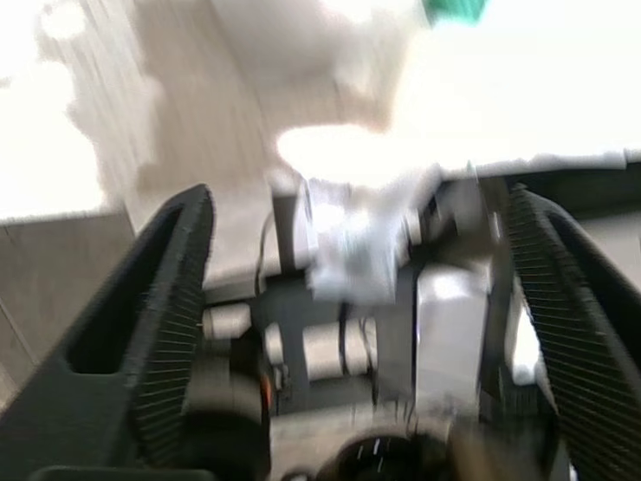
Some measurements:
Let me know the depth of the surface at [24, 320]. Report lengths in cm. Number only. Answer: 74.6
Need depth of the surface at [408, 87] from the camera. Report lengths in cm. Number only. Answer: 21.9
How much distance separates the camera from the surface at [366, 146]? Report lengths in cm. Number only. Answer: 23.3
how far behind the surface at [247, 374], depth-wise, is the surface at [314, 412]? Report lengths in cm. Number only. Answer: 8.3
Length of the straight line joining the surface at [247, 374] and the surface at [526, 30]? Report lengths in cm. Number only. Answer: 27.5
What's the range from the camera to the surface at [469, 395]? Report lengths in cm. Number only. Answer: 46.7
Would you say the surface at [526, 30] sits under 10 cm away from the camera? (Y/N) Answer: N
